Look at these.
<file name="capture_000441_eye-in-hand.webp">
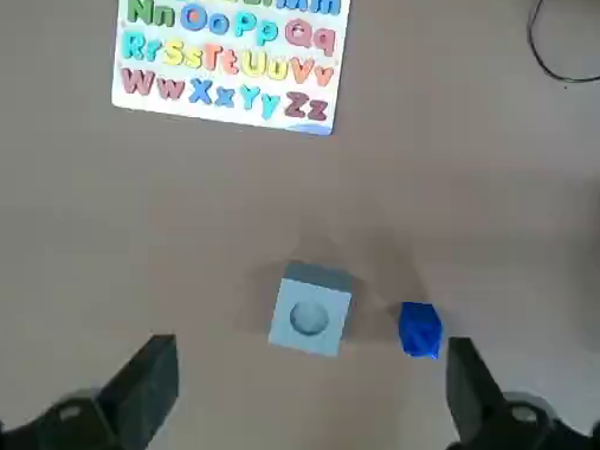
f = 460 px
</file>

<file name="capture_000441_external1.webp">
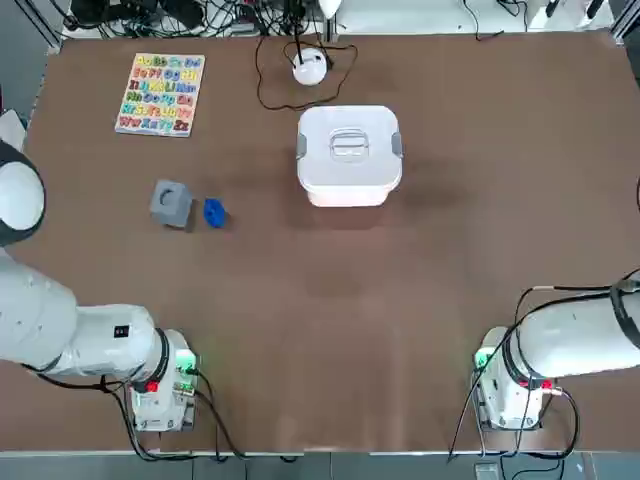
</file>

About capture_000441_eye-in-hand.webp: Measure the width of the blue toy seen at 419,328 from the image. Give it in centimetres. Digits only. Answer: 5.7
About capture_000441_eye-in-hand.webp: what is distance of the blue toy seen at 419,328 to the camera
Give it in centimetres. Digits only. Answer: 58.8
